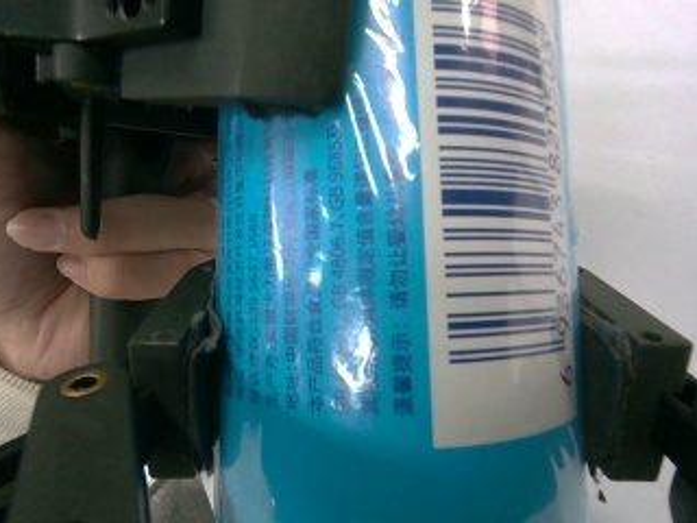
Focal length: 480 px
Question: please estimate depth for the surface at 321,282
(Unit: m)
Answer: 0.064 m

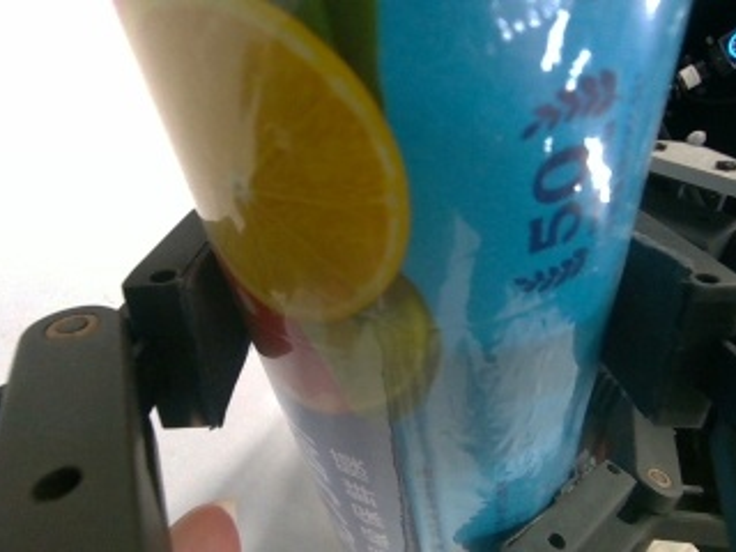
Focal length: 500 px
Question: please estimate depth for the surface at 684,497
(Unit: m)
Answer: 0.111 m

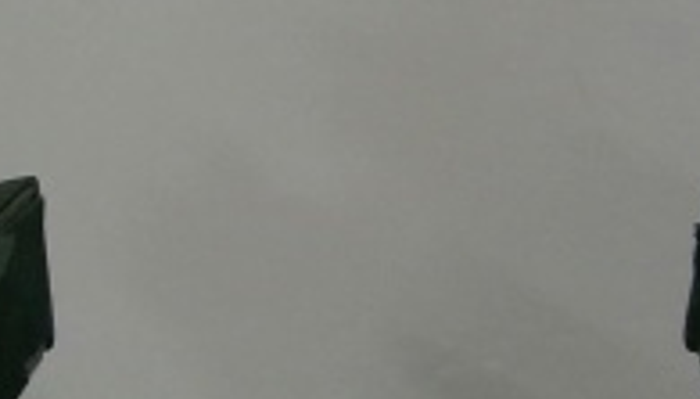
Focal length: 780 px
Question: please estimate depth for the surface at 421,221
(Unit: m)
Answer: 0.172 m

